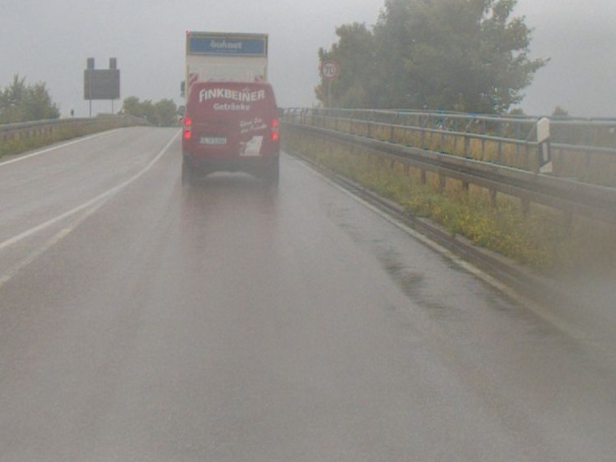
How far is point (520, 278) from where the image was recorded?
43.4 ft

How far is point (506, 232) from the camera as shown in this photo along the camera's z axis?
15.7 m

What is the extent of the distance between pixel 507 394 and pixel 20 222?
11.5m

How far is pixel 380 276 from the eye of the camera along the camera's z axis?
13.3m

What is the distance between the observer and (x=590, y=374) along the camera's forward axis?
27.9ft

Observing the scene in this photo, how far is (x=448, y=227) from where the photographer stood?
17677 mm

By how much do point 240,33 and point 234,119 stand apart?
59.4 feet

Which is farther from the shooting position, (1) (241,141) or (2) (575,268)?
(1) (241,141)

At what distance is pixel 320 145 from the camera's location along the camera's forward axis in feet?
137

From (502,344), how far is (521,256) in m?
4.49

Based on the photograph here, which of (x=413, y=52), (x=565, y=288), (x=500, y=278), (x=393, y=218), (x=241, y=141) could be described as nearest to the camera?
(x=565, y=288)

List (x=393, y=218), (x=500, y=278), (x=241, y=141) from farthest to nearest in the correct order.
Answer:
(x=241, y=141) > (x=393, y=218) > (x=500, y=278)

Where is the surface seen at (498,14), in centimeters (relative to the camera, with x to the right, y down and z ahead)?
(720, -778, 5403)

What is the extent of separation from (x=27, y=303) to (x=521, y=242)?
5.43 meters

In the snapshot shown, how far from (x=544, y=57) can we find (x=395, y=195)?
32.2 metres

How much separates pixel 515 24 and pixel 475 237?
132 feet

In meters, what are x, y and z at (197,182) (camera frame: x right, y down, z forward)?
(-2.01, -0.84, 26.04)

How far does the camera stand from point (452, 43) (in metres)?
52.8

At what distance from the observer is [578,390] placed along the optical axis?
314 inches

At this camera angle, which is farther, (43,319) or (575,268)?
(575,268)

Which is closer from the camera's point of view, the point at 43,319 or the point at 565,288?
the point at 43,319

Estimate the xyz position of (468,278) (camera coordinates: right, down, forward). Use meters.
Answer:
(1.70, 0.47, 15.36)

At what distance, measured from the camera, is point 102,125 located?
75292 millimetres
